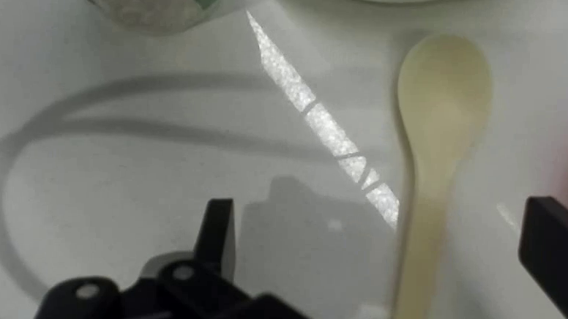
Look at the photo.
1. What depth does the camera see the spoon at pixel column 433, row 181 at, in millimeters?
Roughly 207 mm.
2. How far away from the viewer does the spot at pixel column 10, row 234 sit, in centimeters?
Roughly 19.2 cm.
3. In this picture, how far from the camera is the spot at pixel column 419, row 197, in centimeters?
Roughly 20.6 cm.
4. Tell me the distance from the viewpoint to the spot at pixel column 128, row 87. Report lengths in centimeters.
Roughly 20.3 cm.
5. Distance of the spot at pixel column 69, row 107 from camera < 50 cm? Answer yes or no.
Yes.
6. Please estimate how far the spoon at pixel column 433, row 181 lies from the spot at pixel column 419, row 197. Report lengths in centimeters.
Roughly 0.9 cm.
